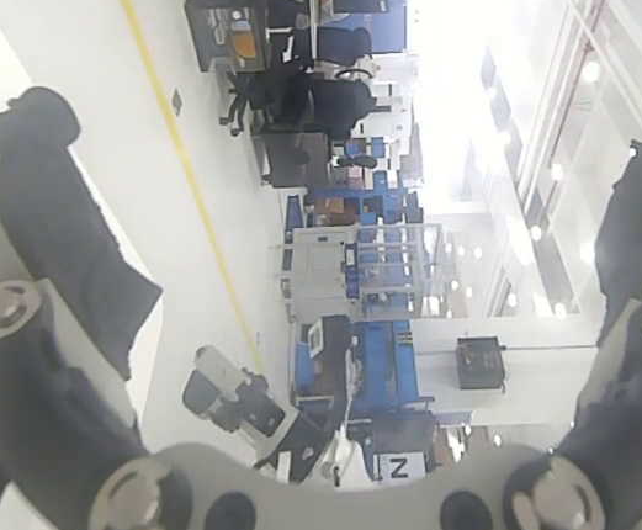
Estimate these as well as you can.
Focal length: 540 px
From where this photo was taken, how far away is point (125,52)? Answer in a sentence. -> Looking through the camera, point (125,52) is about 7.6 ft away.
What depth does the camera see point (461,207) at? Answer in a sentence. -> The camera is separated from point (461,207) by 22.2 ft.
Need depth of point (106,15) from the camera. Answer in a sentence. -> Point (106,15) has a depth from the camera of 7.0 ft.
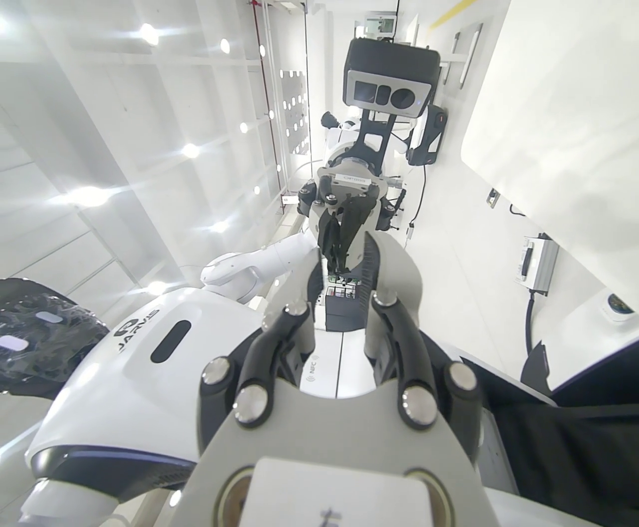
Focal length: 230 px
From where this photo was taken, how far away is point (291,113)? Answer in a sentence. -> Looking through the camera, point (291,113) is about 22.7 ft away.
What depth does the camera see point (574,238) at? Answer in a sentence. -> The camera is separated from point (574,238) by 0.8 ft.
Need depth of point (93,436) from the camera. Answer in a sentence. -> Point (93,436) has a depth from the camera of 0.9 ft.
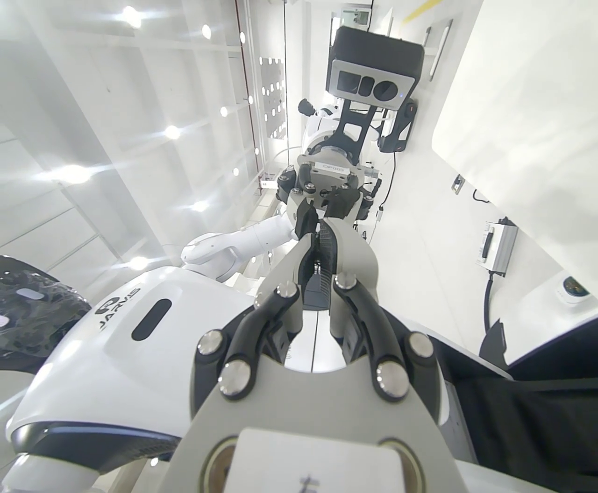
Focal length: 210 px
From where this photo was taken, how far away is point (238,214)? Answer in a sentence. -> Looking through the camera, point (238,214) is about 21.5 ft away.
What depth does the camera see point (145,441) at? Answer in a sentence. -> The camera is separated from point (145,441) by 0.9 ft.
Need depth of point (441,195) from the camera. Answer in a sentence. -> Point (441,195) has a depth from the camera of 5.7 ft.
